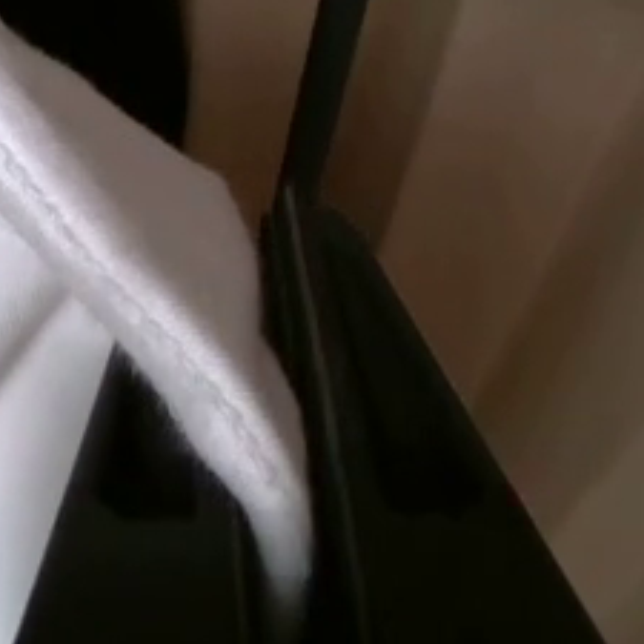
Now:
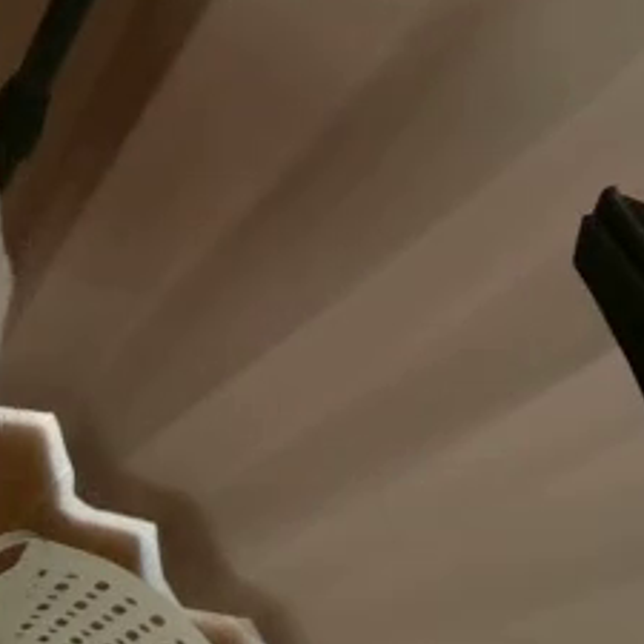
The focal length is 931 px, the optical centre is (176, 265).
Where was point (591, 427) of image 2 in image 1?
out of view
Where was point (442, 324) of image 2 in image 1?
out of view
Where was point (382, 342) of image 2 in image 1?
out of view
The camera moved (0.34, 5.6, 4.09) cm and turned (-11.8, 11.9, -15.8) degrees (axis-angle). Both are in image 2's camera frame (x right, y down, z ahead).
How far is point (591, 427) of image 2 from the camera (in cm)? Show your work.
Same point in image 1: out of view, so can't triangulate
Depth: about 70.8 cm
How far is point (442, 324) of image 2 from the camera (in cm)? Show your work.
Same point in image 1: out of view, so can't triangulate
Depth: about 75.2 cm
